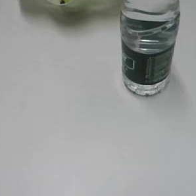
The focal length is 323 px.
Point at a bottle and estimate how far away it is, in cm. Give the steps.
Pixel: (149, 52)
Opposite edges: (121, 46), (174, 46)
Apparent size = 174 - 121 = 53 px
Physical size ~ 5.5 cm
Distance = focal length * physical size / apparent size = 323 * 5.5 / 53 = 33.5 cm
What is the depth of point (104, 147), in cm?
37.1
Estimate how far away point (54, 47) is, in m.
0.44
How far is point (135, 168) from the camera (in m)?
0.36
